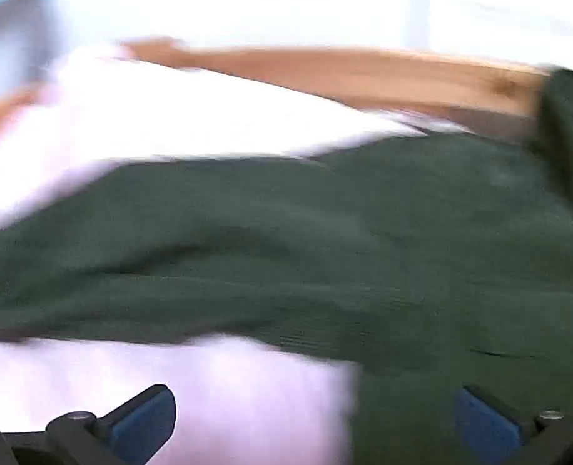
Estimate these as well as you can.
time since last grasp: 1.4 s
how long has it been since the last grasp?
1.4 s

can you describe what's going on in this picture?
a dark green garment is spread out over pale pinkish fabric, with one sleeve stretching to the left. a brown, wooden-looking rail runs across the back, and two dark gripper tips with blue pads poke in at the bottom. the whole view is pretty blurry.

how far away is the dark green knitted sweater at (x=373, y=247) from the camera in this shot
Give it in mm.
327

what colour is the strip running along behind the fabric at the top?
orangey brown

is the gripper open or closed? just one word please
open

